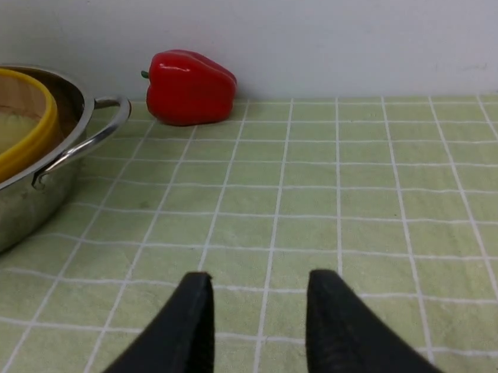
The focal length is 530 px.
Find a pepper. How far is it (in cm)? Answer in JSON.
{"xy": [194, 85], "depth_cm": 45.5}
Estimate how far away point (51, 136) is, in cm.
34.8
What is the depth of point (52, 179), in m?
0.337
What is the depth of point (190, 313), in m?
0.086
